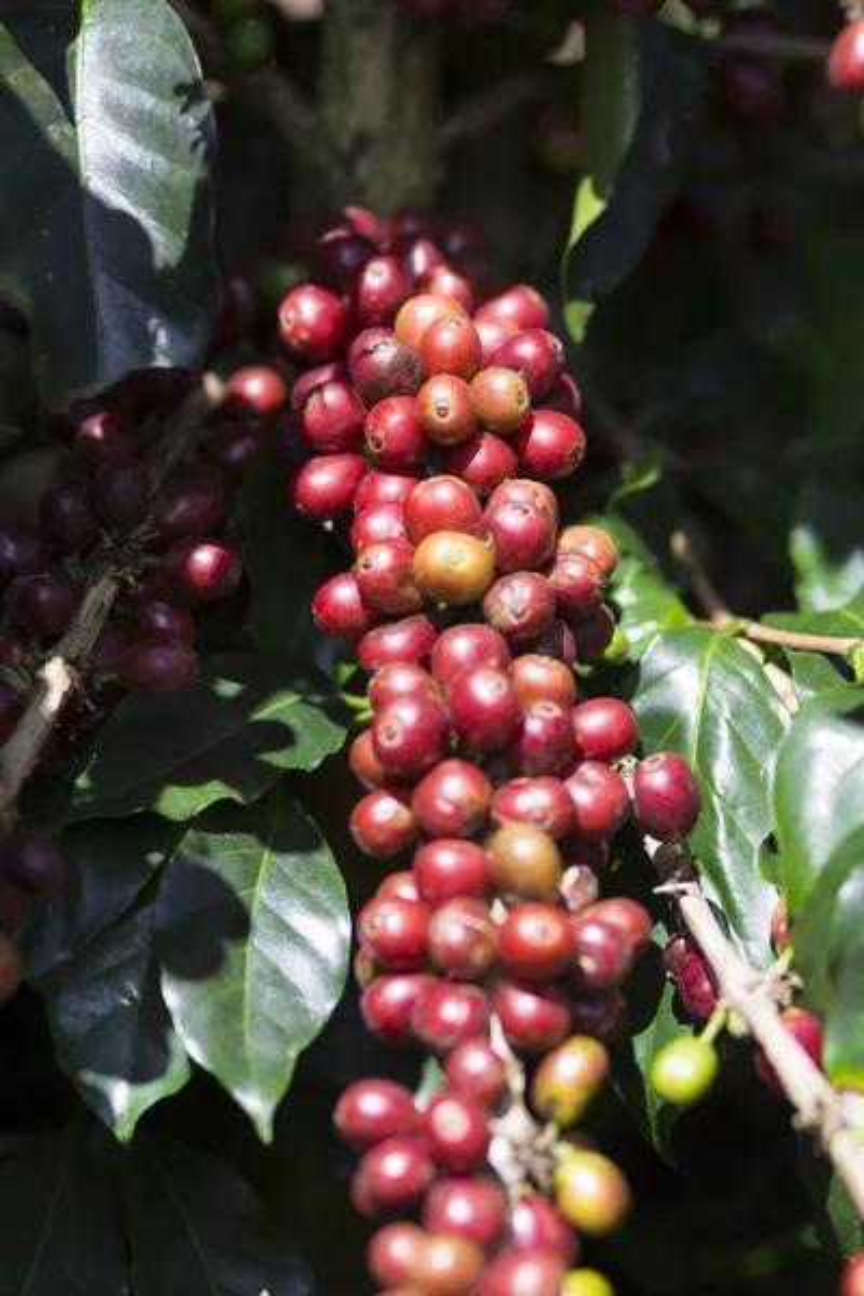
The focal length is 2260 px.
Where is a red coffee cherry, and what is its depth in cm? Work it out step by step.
Pixel: (666, 798)
Edge pixels: (657, 752), (675, 841)
Span in pixels = √((675 - 657)² + (841 - 752)²) = 91 px
Real span ≈ 1.6 cm
Depth = focal length · real span / span in pixels = 2260 · 1.6 / 91 = 39.7 cm
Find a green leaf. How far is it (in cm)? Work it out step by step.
Pixel: (251, 945)
Edge pixels: (260, 802), (260, 1135)
Span in pixels = 1135 - 802 = 333 px
Real span ≈ 6.2 cm
Depth = focal length · real span / span in pixels = 2260 · 6.2 / 333 = 42.1 cm
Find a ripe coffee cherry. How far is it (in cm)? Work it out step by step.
Pixel: (569, 1081)
Edge pixels: (543, 1119), (595, 1040)
Span in pixels = √((595 - 543)² + (1119 - 1040)²) = 95 px
Real span ≈ 1.5 cm
Depth = focal length · real span / span in pixels = 2260 · 1.5 / 95 = 35.7 cm
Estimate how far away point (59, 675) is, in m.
0.418
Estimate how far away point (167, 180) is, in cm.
44.9
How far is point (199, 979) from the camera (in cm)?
40.8
